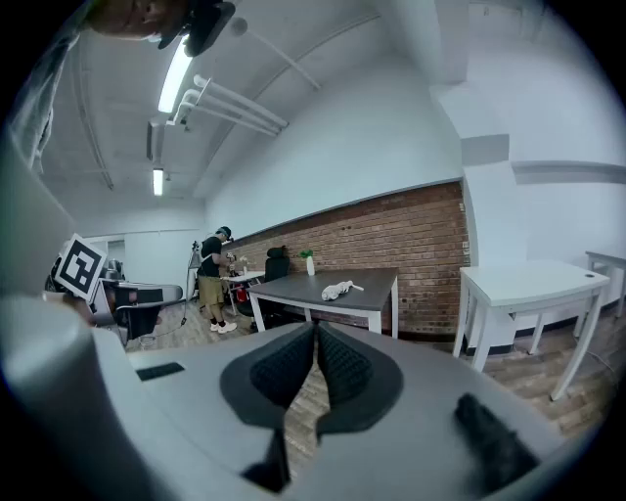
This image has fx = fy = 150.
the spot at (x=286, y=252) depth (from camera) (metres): 2.1
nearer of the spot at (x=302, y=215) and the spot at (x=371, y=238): spot at (x=371, y=238)
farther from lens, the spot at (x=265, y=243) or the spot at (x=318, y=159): spot at (x=265, y=243)
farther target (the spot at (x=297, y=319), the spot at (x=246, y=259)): spot at (x=246, y=259)
